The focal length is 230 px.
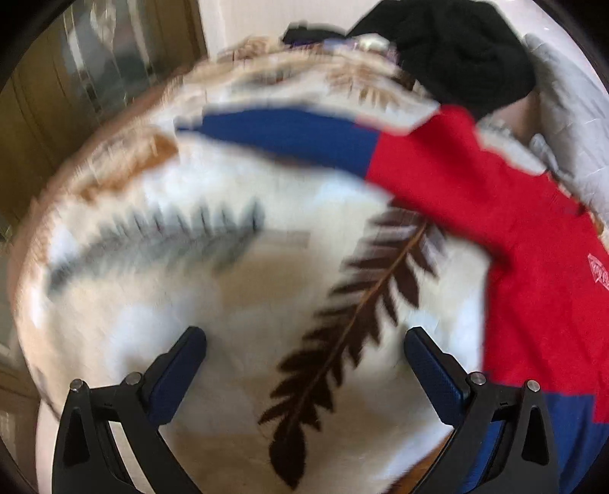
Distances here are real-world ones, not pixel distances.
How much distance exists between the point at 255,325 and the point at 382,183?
0.148m

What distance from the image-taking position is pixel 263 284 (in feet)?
0.491

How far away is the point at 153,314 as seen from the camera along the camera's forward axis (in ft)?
0.436

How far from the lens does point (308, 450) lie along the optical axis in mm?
96

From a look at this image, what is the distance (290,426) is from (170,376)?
2.78 inches

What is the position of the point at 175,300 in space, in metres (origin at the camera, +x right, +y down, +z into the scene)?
(-0.086, 0.026, 0.139)

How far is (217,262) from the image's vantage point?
15.8 centimetres

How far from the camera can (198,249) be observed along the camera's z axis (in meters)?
0.163

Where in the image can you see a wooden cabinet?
[76, 76]

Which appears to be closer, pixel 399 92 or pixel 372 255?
pixel 372 255

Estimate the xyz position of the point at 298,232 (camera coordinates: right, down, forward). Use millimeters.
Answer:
(-3, -21, 171)

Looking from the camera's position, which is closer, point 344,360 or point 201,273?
point 344,360

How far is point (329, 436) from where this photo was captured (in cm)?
10.1

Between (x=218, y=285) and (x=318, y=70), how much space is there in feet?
1.500

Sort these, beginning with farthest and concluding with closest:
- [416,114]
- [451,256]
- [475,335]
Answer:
[416,114]
[451,256]
[475,335]

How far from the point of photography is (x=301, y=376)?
118 millimetres

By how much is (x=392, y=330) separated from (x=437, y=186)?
0.128m

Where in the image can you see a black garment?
[457, 49]

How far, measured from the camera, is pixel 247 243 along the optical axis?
0.551 feet
